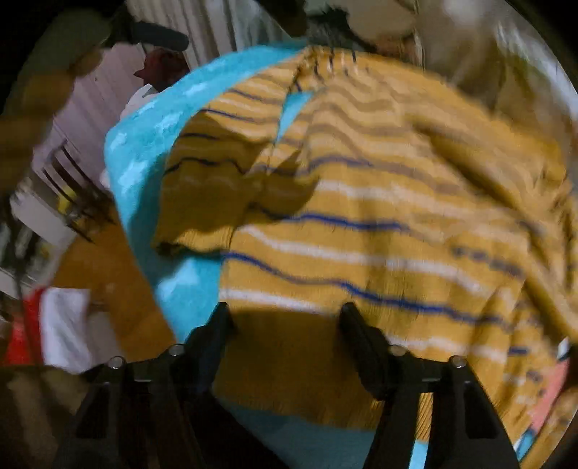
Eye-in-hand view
**Question:** I want to know how far the sweater at <361, 217> is from the camera.
**Answer:** 0.129 m

**Question:** I want to know how far the point at <155, 180> is from the camera.
**Answer:** 0.194 m

**Question:** I want to know how far the point at <324, 207> is from the camera.
**Answer:** 0.139 m

**Question:** I want to know how far the point at <369, 95> is from the camera.
**Answer:** 0.196 m

**Question:** I want to know how far the point at <142, 159> is from the camera.
**Answer:** 0.220 m

